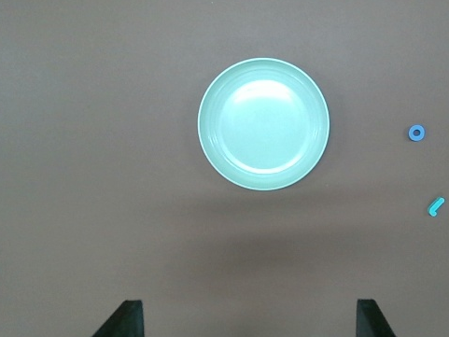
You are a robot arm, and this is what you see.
end effector to the green plate near [263, 124] axial (mm):
408
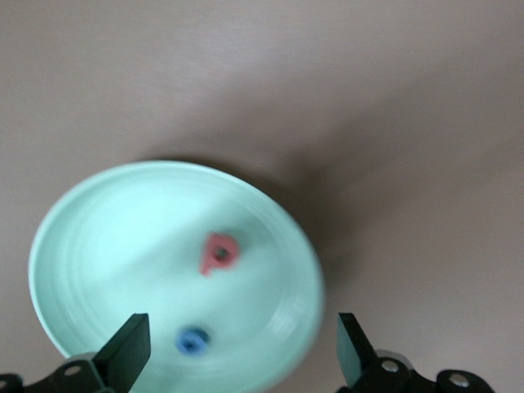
end effector to the green plate near [98, 221] axial (mm):
53
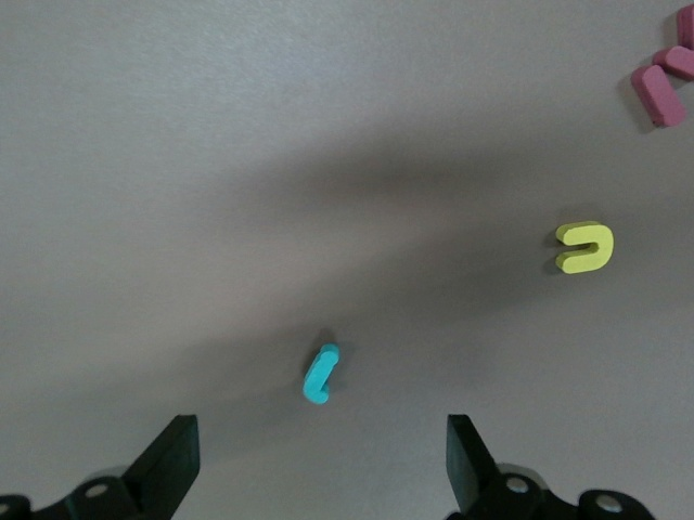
end effector to the pink letter near [664, 85] axial (mm):
25
